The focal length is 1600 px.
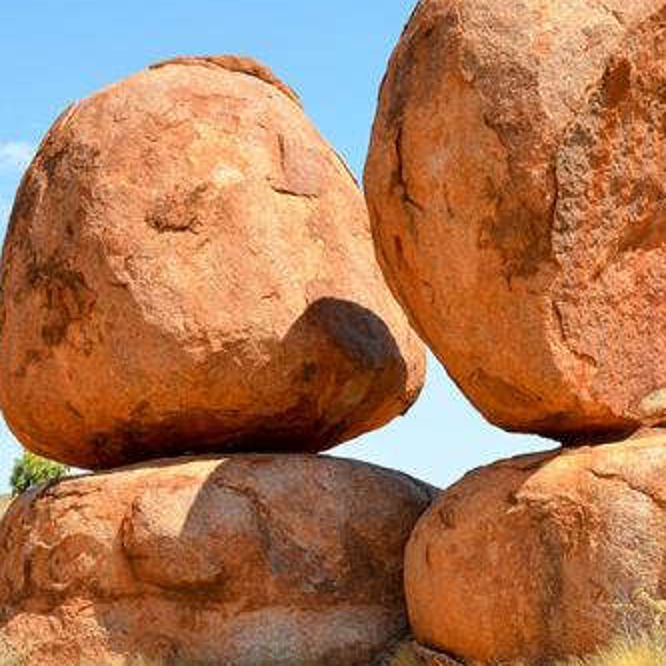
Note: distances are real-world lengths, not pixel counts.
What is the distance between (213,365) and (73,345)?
96cm

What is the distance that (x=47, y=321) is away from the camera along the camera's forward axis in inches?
414

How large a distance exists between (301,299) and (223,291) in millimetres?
554

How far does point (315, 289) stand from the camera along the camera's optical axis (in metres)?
10.6

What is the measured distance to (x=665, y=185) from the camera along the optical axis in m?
8.45

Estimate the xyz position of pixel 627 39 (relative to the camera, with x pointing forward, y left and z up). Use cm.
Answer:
(818, -151, 152)

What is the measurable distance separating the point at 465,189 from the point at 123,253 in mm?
2763

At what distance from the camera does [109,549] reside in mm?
9749

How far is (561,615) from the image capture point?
7.97 meters

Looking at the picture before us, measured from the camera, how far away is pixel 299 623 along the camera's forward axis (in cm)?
957

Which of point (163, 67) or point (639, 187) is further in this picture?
point (163, 67)

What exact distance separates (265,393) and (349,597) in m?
1.45

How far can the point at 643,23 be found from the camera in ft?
27.0

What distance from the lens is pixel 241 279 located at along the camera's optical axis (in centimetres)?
1023

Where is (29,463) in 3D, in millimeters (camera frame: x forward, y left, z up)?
(26111, 4876, -2087)

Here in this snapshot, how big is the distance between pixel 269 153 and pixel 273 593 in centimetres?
301

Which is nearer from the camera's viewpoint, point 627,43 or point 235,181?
point 627,43

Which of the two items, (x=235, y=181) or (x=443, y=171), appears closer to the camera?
(x=443, y=171)

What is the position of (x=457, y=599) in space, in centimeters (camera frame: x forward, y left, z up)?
(851, -66, -141)

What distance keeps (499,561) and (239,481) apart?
2.11m

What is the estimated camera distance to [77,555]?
982cm
